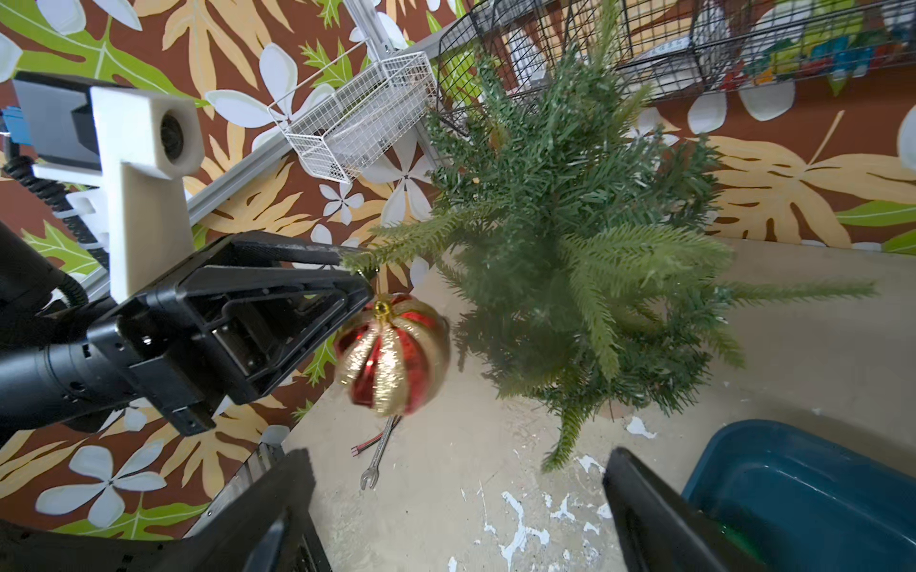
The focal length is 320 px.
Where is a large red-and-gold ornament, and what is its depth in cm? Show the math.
Position in the image: (392, 342)
Opposite edges: (337, 355), (448, 353)
Size in the image = √((448 − 337)² + (355 − 353)²) = 111 px
Actual size ≈ 6.7 cm
Depth = focal length × actual size ÷ size in the image = 320 × 6.7 ÷ 111 = 19.3 cm
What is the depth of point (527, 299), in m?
0.21
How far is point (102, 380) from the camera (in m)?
0.16
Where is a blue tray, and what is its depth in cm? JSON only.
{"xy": [818, 505], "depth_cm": 28.4}
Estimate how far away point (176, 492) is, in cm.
61.6
